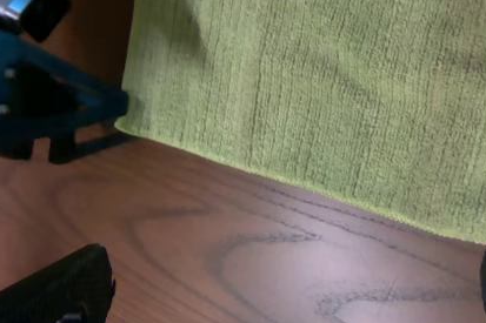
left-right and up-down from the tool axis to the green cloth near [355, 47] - 4 cm right, then 2 cm up
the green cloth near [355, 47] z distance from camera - 23 cm
